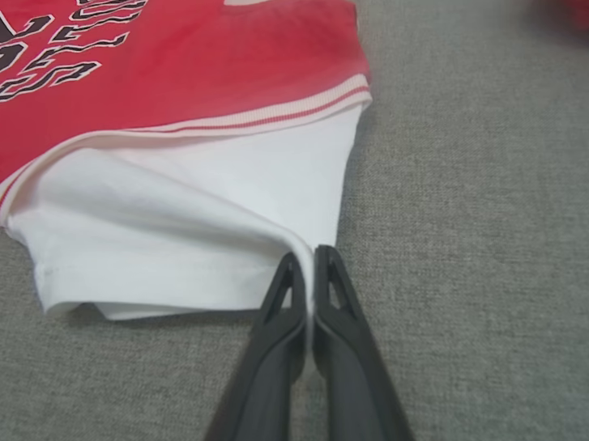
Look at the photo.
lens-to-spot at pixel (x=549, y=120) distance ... 149 mm
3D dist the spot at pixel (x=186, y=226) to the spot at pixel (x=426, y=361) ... 83 mm
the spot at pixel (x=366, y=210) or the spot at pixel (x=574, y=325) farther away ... The spot at pixel (x=366, y=210)
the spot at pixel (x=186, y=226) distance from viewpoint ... 130 mm
